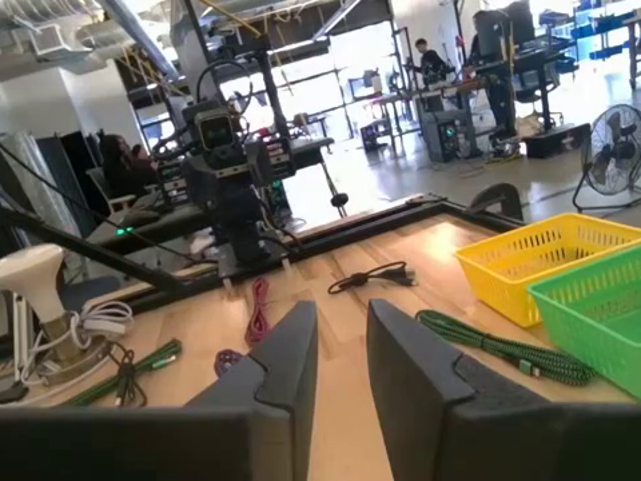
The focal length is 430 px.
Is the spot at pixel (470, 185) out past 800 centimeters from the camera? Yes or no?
no
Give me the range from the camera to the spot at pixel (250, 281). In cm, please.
73.7
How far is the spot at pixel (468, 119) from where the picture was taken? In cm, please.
480.7
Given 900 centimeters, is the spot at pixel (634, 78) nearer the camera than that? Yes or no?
yes
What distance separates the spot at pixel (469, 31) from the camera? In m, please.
4.711
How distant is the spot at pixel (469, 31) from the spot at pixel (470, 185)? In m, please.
1.903
